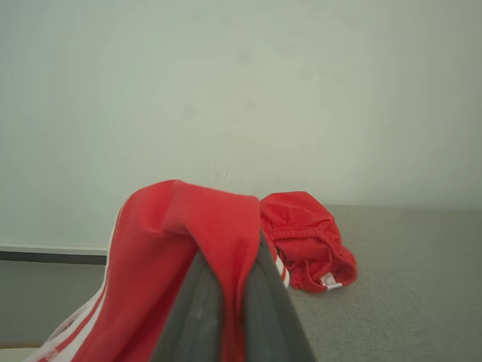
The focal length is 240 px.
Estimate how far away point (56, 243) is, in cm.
75.4
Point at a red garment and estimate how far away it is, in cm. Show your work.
Location: (297, 221)
Edges: (282, 193), (331, 288)
Span in the image = √((331 - 282)² + (288 - 193)²) = 107 px
Physical span ≈ 16.5 cm
Depth = focal length · physical span / span in the image = 240 · 16.5 / 107 = 37.0 cm
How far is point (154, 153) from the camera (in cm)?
64.9
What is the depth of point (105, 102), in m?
0.585
